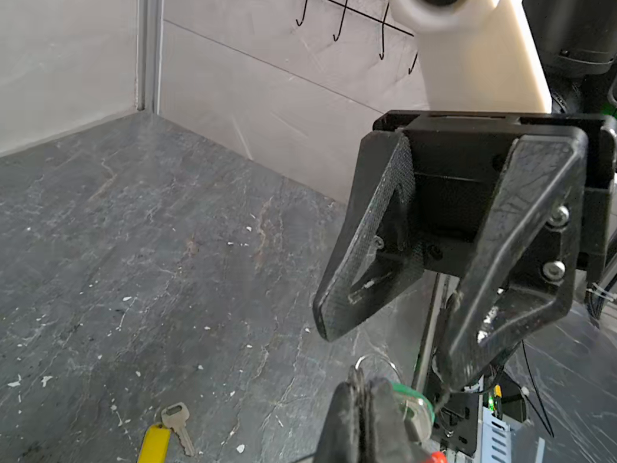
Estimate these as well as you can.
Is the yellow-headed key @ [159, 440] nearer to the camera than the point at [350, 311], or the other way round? the point at [350, 311]
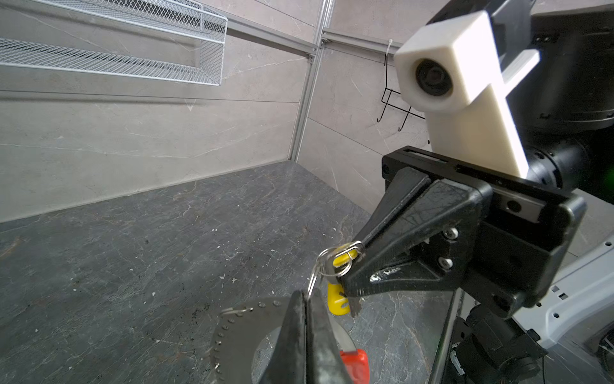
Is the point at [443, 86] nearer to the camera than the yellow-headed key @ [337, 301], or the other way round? the point at [443, 86]
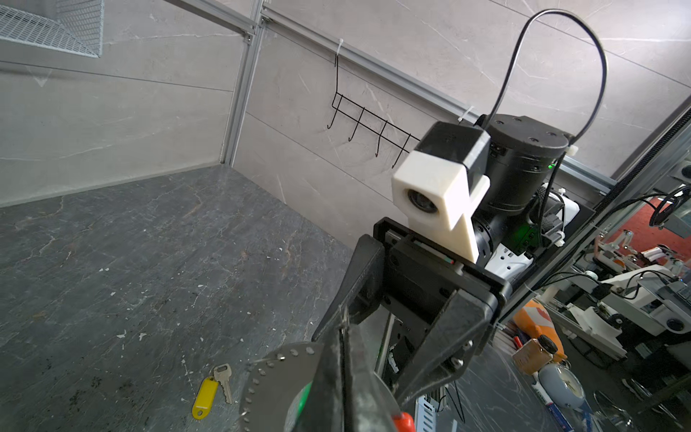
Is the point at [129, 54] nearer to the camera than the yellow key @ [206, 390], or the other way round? the yellow key @ [206, 390]
